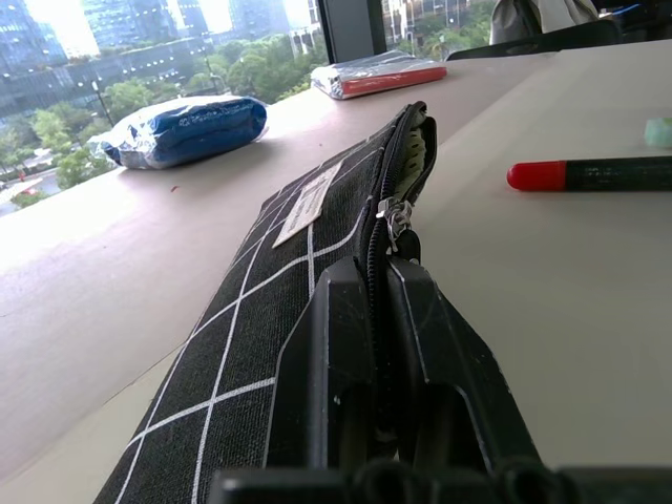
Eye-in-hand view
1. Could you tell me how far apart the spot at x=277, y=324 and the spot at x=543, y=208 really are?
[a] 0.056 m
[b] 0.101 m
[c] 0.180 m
c
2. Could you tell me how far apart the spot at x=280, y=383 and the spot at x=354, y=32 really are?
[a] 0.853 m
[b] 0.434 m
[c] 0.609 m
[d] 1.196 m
a
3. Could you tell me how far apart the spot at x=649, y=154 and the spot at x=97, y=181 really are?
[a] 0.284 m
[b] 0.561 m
b
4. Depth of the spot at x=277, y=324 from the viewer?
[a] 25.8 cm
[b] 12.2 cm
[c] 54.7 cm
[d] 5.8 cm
b
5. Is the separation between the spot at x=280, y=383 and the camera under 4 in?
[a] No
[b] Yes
b
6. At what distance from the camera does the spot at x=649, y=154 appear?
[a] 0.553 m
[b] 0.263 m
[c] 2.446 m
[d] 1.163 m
b
